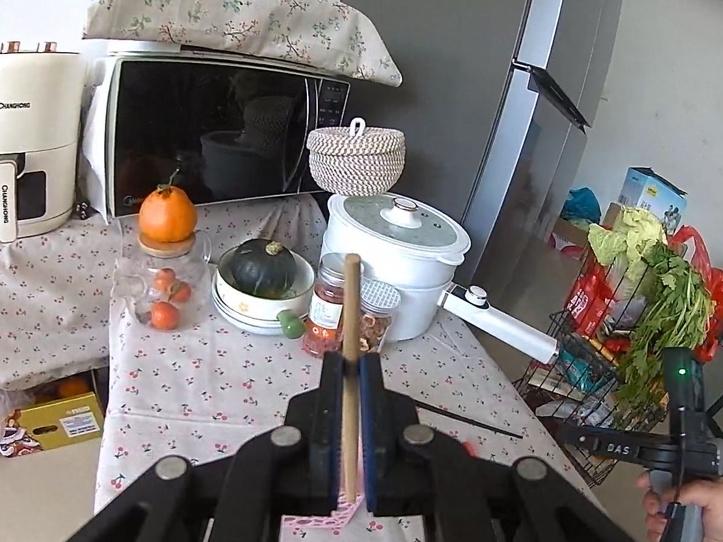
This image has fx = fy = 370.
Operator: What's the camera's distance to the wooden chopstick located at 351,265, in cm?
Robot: ~13.8 cm
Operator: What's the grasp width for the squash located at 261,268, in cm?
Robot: ~9.9 cm
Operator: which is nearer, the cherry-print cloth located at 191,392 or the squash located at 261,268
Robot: The cherry-print cloth
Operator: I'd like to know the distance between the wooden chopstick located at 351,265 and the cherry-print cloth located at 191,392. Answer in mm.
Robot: ~366 mm
